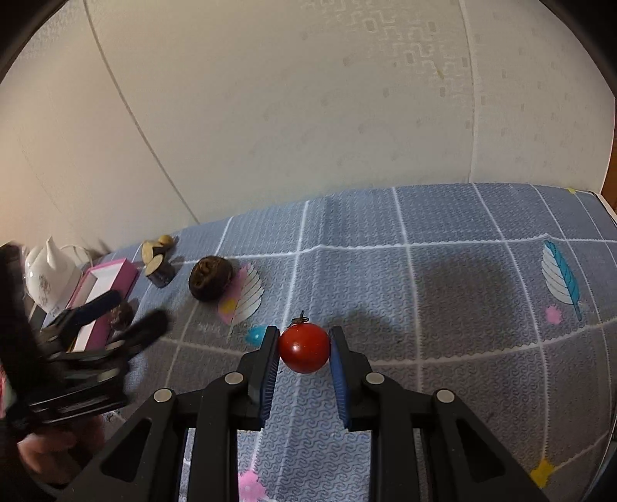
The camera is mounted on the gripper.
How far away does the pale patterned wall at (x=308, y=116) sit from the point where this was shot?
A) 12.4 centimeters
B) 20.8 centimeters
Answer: B) 20.8 centimeters
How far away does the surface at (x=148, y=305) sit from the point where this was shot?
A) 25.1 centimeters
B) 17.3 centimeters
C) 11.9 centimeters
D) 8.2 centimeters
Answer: A) 25.1 centimeters
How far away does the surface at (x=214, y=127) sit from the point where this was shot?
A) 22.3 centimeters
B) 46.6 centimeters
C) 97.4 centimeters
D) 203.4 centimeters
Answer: A) 22.3 centimeters
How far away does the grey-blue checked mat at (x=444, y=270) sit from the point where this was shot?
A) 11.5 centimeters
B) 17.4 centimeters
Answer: B) 17.4 centimeters
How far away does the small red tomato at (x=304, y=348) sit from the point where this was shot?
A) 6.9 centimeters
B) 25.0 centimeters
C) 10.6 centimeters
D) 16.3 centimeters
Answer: C) 10.6 centimeters
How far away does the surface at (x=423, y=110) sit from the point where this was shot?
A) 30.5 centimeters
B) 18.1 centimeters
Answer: B) 18.1 centimeters
